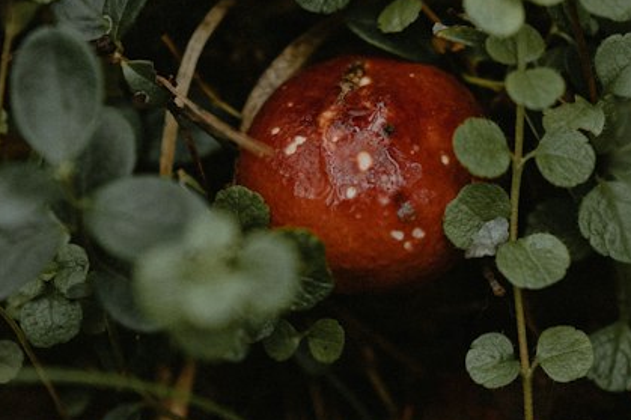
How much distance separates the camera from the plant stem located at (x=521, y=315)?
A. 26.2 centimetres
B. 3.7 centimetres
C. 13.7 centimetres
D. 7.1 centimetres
A
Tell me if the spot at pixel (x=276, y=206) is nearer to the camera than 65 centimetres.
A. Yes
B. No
A
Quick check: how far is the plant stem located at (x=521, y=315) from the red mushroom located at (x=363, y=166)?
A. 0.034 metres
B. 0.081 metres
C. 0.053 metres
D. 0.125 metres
A
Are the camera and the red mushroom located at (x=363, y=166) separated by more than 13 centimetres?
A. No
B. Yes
B
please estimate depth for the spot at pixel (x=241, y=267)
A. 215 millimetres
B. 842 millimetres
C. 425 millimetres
A
